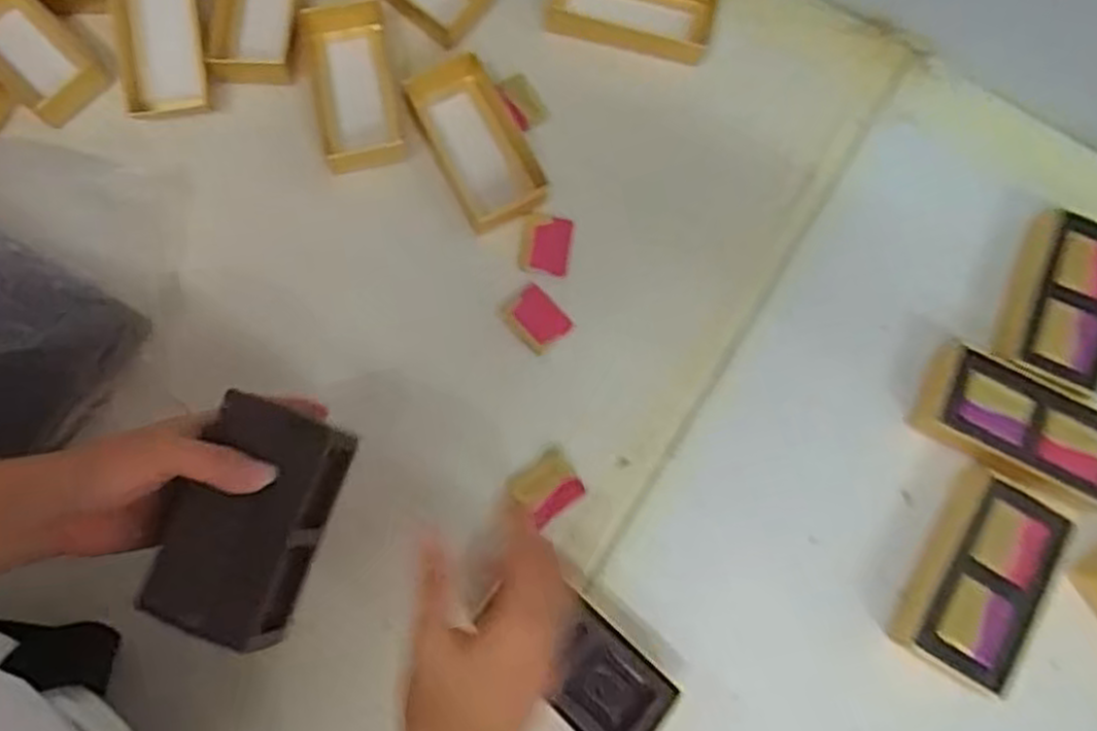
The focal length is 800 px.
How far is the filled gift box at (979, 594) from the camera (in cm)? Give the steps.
Edges: (1026, 492), (941, 667)
Actual size ≈ 11.4 cm
Apparent size = √((1026 − 941)² + (667 − 492)²) = 195 px
Depth = focal length × actual size / apparent size = 800 × 11.4 / 195 = 46.8 cm
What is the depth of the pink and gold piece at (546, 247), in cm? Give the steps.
Edges: (546, 216), (546, 276)
Actual size ≈ 4.1 cm
Apparent size = 276 − 216 = 60 px
Depth = focal length × actual size / apparent size = 800 × 4.1 / 60 = 54.7 cm
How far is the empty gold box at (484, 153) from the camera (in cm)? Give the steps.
Edges: (436, 64), (520, 218)
Actual size ≈ 12.1 cm
Apparent size = √((520 − 436)² + (218 − 64)²) = 175 px
Depth = focal length × actual size / apparent size = 800 × 12.1 / 175 = 55.3 cm
